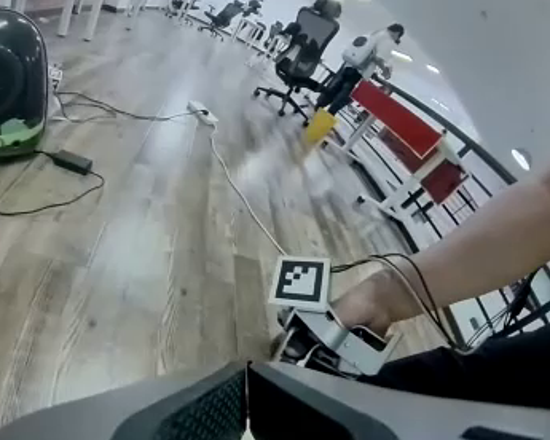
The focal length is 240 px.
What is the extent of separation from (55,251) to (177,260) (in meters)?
0.31

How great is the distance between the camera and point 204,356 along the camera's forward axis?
0.48 metres

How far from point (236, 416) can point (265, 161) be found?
4.499 ft

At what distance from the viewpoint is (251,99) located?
86.11 inches

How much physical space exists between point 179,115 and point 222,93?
0.84 m

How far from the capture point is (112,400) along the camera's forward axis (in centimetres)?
5.3

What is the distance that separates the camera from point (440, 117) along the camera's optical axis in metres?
2.15

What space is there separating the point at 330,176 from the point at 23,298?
1909 millimetres

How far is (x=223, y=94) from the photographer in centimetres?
187.6

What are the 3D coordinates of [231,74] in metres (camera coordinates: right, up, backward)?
(-0.457, 1.689, -2.569)

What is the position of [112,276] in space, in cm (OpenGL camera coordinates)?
(-37.9, -12.8, -47.9)

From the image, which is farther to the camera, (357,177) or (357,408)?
(357,177)

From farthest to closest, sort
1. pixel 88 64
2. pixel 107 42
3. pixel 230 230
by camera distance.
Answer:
pixel 107 42 > pixel 88 64 > pixel 230 230

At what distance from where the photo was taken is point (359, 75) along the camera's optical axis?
2479 millimetres

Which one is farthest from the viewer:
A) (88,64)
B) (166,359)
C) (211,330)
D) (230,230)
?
(88,64)

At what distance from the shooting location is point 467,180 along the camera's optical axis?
1677 millimetres

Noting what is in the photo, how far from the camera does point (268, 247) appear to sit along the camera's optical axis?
2.900 feet

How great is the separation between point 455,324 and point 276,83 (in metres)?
3.41

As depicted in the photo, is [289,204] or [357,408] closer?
[357,408]

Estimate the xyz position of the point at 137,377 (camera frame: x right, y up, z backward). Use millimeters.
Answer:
(-266, -309, -370)

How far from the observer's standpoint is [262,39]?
14.884ft

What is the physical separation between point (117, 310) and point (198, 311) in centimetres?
19.7

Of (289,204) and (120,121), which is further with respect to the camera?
(289,204)
